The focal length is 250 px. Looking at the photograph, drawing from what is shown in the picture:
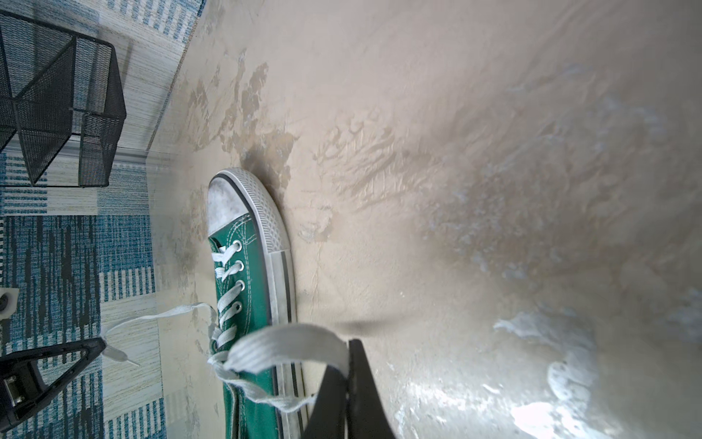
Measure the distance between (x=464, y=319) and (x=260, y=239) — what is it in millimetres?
159

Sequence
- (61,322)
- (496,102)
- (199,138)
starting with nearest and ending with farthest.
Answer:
(496,102) → (199,138) → (61,322)

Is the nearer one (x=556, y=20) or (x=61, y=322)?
(x=556, y=20)

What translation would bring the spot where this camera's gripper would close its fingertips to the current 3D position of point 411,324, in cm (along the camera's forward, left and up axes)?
(4.9, -3.8, -0.8)

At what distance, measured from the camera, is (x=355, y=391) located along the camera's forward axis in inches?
2.69

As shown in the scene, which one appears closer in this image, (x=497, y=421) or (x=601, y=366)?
(x=601, y=366)

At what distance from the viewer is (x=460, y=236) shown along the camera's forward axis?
124mm

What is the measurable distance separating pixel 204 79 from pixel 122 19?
0.618ft

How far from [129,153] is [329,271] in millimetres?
796

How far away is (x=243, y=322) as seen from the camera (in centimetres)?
21.6

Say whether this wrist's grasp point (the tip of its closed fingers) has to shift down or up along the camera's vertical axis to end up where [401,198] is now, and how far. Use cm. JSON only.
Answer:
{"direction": "up", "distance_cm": 6.1}

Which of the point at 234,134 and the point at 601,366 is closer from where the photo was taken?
the point at 601,366

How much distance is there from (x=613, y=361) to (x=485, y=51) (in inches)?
5.01

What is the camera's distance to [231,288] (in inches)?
8.62

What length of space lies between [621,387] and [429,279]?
7.5 cm

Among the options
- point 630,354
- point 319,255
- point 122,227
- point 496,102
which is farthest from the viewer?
point 122,227

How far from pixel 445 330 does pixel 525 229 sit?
62 mm

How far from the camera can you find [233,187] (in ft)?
0.723

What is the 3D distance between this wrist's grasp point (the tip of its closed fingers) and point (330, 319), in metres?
0.098

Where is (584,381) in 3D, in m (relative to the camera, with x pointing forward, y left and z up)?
(0.094, -0.091, -0.059)

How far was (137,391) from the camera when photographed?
61.7cm

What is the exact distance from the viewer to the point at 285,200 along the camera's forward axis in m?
0.227

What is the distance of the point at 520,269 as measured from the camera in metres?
0.107

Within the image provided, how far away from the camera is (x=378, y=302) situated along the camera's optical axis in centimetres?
15.9

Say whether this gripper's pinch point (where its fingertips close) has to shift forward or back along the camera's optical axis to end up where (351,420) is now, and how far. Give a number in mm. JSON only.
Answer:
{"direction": "back", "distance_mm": 31}

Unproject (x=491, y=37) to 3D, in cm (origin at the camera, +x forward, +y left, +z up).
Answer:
(11.3, -6.6, 7.6)

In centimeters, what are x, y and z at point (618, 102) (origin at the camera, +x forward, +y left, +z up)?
(8.7, -9.6, 3.8)
